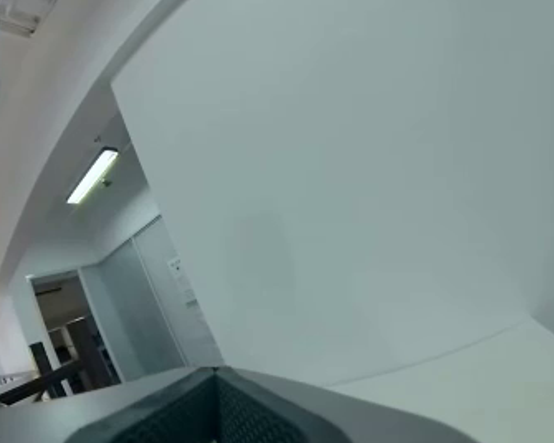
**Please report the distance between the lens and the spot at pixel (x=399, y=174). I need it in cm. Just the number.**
57.8

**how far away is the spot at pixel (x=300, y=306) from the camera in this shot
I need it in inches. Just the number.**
26.2

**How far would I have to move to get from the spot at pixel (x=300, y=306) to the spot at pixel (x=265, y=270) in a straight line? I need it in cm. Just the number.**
13.9

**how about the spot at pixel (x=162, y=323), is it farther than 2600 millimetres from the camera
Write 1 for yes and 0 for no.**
1

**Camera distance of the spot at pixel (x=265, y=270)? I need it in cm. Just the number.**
69.6

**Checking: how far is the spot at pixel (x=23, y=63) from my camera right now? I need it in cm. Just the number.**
120.3

